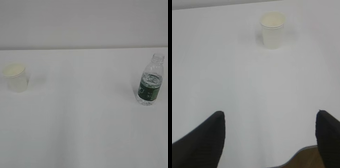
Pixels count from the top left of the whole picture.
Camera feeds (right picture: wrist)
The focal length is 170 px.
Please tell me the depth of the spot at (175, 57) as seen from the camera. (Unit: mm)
518 mm

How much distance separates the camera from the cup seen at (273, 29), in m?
0.448 m

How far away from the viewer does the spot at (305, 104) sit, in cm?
39.8 cm

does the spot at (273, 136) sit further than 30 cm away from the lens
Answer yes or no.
Yes

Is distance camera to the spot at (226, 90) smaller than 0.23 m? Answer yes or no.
No

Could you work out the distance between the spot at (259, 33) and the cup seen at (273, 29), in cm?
12.5 cm

